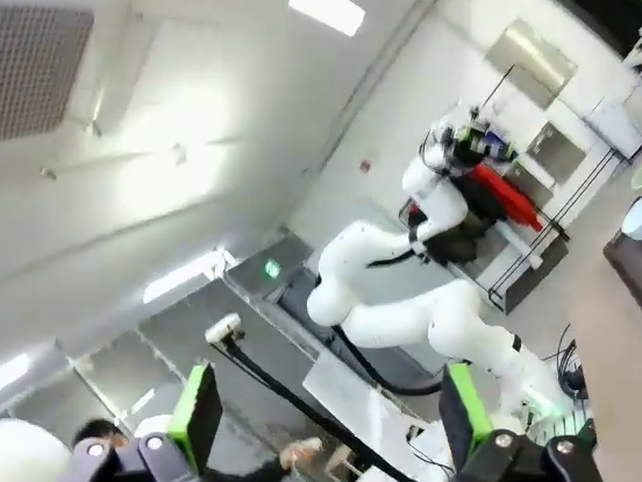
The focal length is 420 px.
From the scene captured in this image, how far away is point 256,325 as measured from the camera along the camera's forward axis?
374.2 cm

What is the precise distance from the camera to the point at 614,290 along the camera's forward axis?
2.354 feet

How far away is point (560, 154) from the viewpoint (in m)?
3.74

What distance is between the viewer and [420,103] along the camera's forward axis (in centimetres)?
421.8

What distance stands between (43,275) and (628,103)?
4.97 meters

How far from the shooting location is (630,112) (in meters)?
3.27

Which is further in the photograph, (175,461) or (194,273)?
(194,273)

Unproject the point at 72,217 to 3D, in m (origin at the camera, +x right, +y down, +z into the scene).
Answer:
(-1.252, -0.132, 1.878)

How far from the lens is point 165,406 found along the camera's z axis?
263.5 centimetres

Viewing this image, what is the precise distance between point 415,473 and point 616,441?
824 millimetres

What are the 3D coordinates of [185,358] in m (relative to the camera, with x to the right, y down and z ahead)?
(-1.044, 0.890, 3.045)

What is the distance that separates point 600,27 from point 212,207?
4.07 m

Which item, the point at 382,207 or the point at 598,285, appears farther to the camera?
the point at 382,207

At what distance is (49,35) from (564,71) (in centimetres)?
422.1

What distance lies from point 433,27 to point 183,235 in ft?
10.64

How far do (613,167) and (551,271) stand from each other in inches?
52.17

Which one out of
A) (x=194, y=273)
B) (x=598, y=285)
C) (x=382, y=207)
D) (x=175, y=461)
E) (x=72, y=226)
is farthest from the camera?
(x=382, y=207)

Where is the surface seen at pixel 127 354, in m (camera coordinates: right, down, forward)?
(-1.414, 0.813, 2.778)

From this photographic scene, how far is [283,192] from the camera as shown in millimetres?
4106

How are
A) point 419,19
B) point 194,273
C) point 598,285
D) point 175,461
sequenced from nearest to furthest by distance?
point 175,461, point 598,285, point 194,273, point 419,19

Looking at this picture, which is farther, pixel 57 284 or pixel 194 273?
pixel 194 273

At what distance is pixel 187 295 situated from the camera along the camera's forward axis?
3540mm

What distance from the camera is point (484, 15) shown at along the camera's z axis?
3686 mm
